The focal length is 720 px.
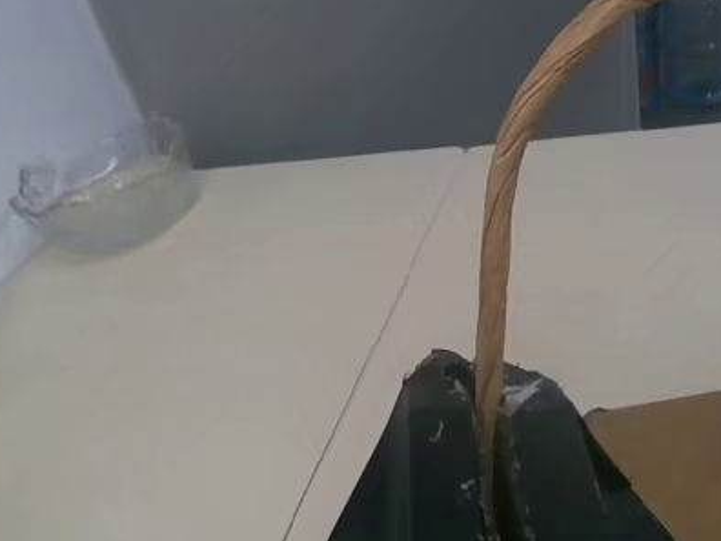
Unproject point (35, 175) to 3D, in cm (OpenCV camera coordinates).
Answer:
(-29.3, -8.5, 67.3)

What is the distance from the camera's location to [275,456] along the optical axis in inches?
14.73

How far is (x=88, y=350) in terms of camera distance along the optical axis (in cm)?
51.6

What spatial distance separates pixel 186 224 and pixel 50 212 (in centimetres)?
10.7

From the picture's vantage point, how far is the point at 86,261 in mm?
634

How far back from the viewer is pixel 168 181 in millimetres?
636

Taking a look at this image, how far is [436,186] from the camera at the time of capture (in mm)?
558

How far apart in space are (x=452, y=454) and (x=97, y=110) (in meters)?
0.76

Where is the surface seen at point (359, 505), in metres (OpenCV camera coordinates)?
(0.000, 0.022, 0.067)

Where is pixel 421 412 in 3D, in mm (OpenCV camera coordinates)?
(6, 15, 74)

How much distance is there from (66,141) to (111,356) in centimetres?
30.6

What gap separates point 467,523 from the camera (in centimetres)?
6.1

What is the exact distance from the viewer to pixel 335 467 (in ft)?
1.17

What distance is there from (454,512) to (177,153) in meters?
0.63

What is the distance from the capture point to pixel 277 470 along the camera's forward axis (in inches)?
14.37

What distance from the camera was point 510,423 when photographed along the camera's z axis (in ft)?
0.24
